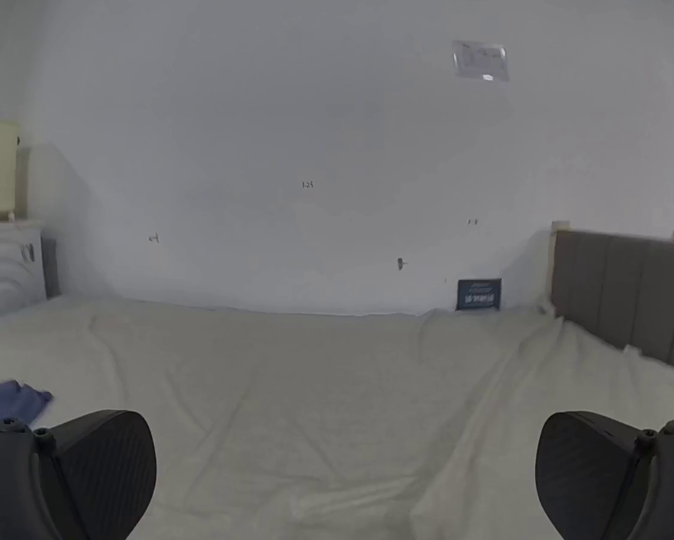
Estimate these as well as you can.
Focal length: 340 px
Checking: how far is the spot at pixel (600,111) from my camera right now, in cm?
Around 107.6 cm

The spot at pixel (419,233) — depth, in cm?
Around 121.7 cm

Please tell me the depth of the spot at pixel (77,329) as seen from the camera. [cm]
Around 83.6 cm

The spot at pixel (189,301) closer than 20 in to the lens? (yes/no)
No

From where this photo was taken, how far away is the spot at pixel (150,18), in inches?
Around 44.7 in

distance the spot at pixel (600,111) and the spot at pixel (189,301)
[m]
Around 1.929 m

